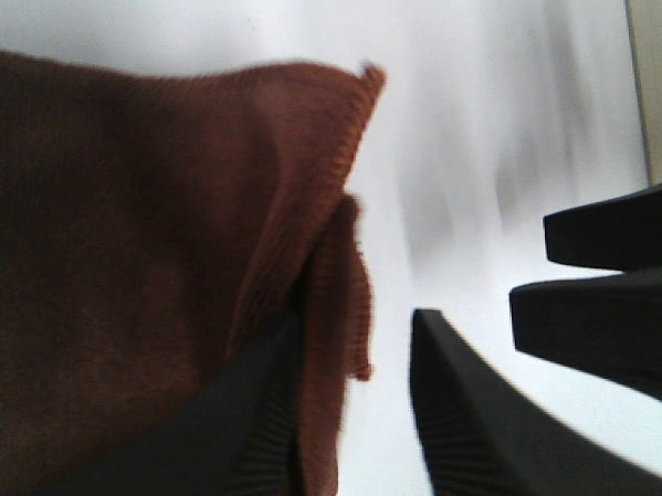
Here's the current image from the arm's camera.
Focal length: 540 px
Could you tell me how far to the left or right the towel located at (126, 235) is from the fingers? Use a full sentence.
The side-to-side move that centers the gripper on the towel is 7.1 cm to the left.
How far must the end effector move forward until its tips are level with the towel? Use a full sentence.
The fingertips would draw even with the towel after a forward move of 6.0 cm.
